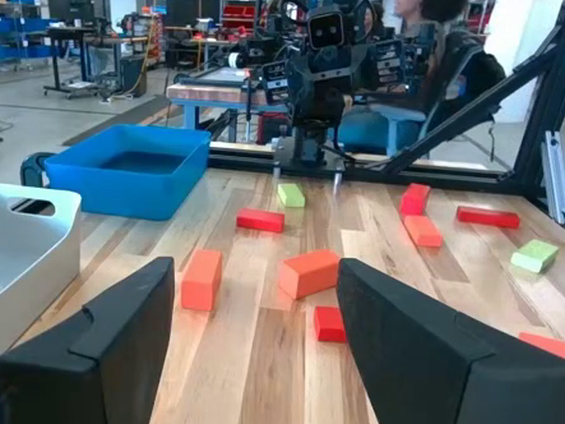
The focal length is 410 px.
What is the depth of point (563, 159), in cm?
63.0
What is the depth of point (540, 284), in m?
0.444
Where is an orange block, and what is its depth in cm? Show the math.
Position in the image: (309, 268)
Endpoints: (303, 254), (315, 292)
Span in pixels = sqrt((315 - 303)^2 + (292 - 254)^2) = 40 px
Actual span: about 3.9 cm
Distance from the camera = focal length * actual span / span in pixels = 410 * 3.9 / 40 = 40.0 cm
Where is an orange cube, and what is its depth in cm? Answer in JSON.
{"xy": [425, 235], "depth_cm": 51.6}
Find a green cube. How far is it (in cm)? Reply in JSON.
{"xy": [533, 258], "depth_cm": 46.4}
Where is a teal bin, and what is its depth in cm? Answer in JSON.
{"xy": [144, 160], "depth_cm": 77.2}
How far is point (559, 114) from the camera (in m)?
0.630
